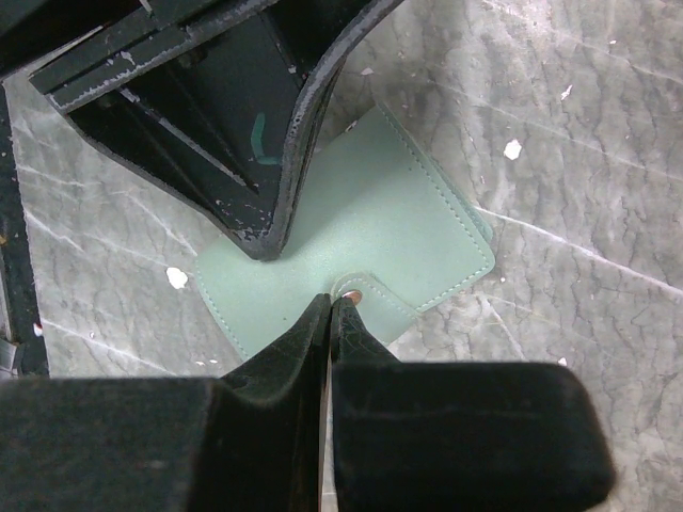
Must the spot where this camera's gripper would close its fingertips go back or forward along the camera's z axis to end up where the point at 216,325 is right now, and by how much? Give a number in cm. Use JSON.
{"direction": "forward", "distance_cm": 4.9}

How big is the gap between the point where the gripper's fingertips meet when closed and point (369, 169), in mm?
50

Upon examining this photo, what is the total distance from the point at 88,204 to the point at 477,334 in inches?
7.43

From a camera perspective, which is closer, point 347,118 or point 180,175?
point 180,175

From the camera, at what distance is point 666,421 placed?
0.190 meters

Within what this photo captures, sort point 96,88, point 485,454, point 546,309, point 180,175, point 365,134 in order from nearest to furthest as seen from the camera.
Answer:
point 485,454, point 96,88, point 180,175, point 365,134, point 546,309

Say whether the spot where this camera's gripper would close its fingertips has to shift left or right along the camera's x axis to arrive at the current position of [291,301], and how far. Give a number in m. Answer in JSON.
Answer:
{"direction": "left", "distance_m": 0.019}

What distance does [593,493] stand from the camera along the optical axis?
29mm

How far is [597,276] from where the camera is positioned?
0.593 feet

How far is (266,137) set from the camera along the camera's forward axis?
113 millimetres

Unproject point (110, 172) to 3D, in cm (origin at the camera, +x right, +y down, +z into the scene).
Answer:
(-10.9, -3.7, 18.9)

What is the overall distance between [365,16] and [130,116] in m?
0.075

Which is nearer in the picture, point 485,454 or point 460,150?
point 485,454

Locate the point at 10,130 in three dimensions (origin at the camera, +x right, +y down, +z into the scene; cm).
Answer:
(-15.5, -5.6, 18.9)

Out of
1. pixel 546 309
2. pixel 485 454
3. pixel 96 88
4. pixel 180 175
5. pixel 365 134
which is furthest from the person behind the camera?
pixel 546 309

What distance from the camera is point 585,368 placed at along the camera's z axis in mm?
189

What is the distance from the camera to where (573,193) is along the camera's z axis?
0.574 ft

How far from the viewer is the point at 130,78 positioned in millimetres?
89

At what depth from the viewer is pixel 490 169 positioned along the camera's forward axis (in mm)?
176

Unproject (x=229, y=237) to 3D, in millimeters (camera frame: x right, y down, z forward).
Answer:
(-42, -6, 149)

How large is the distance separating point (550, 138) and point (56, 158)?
218 mm

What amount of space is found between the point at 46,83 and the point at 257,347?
4.38 inches

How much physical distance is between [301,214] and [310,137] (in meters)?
0.047

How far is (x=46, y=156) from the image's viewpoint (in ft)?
0.623

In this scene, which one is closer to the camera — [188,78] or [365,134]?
[188,78]

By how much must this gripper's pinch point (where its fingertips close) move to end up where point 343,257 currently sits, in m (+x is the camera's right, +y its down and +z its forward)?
(0.001, -0.015, 0.010)

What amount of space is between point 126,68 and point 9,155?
0.169 metres
